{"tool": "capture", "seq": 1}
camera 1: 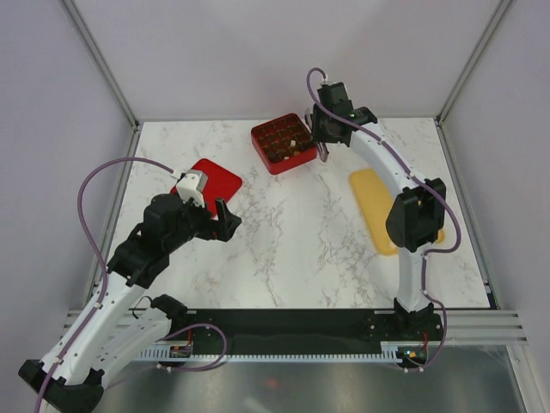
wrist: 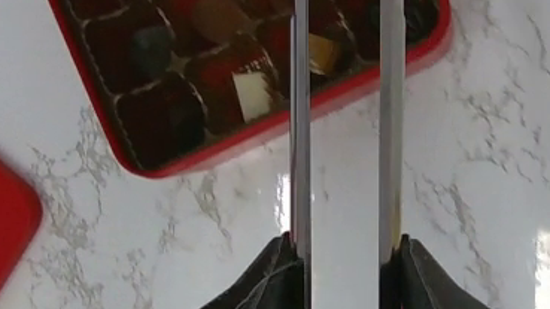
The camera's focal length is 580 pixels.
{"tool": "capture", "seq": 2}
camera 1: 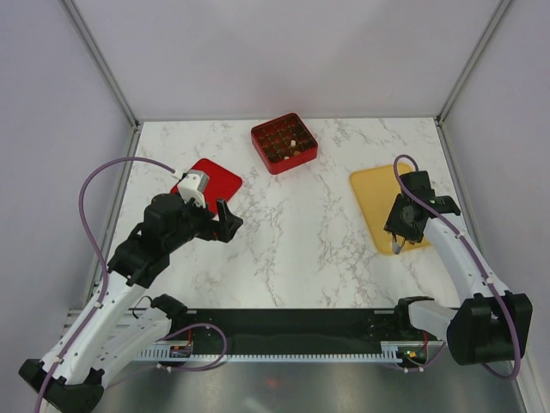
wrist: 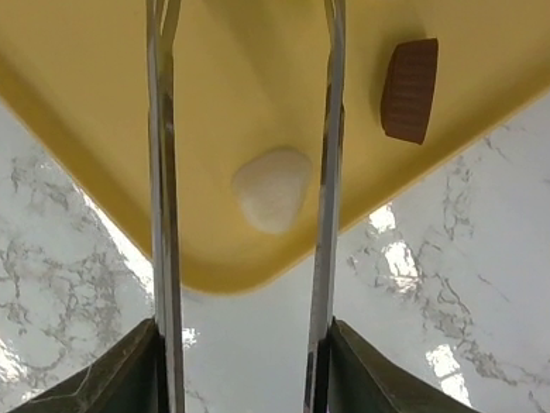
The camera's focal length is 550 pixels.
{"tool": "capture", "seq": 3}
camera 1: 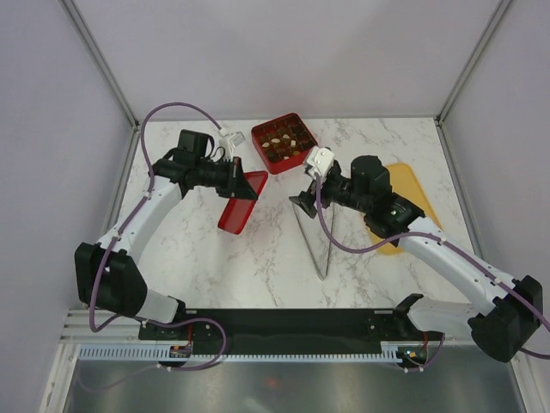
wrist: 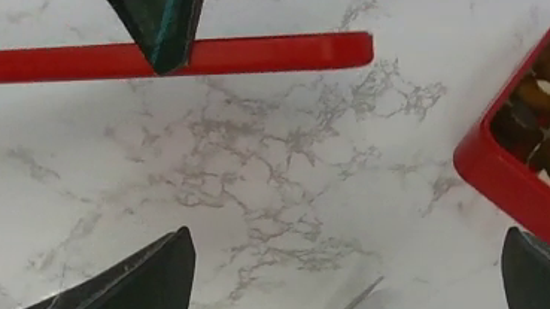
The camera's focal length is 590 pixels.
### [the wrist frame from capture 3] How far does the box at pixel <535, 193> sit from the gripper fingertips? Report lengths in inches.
12.5

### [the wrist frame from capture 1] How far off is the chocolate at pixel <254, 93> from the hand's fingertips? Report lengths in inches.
7.2

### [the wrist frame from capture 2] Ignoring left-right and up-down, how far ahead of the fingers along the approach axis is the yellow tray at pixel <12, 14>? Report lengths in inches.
4.6

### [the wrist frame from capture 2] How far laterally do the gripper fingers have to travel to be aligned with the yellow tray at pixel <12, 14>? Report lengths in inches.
left: 3.3

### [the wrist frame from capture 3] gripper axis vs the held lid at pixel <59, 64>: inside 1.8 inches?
No.

